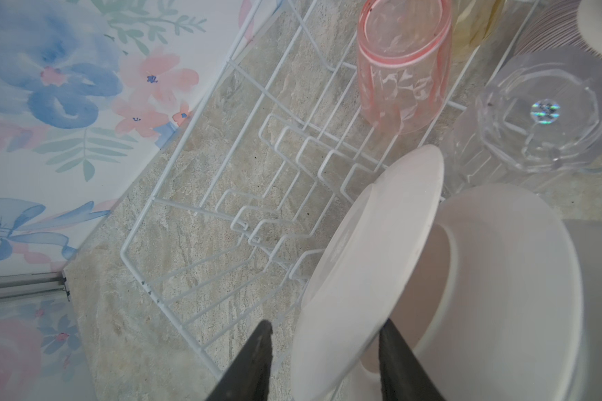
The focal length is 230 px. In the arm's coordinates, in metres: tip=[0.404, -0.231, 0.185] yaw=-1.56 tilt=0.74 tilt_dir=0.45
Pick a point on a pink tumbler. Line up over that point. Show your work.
Pink tumbler: at (405, 21)
Going straight down, the gripper lands at: (375, 280)
Error right in the image ≈ 0.046 m
Error up in the image ≈ 0.177 m
Image right, in the arm's axes = (cos(yaw), sin(yaw)) = (cos(-1.56), sin(-1.56)) = (0.011, -1.000)
Image up, in the arm's axes = (-sin(yaw), cos(yaw)) = (1.000, 0.011)
Move = error right * image right + error up * image up = 0.046 * (0.011, -1.000) + 0.177 * (1.000, 0.011) = (0.178, -0.044) m
New position = tip + move = (0.404, -0.231) + (0.178, -0.044) = (0.582, -0.275) m
Distance to move = sqrt(0.178^2 + (-0.044)^2) = 0.183 m
Lined up already (within 0.02 m)? 0.183 >= 0.02, so no
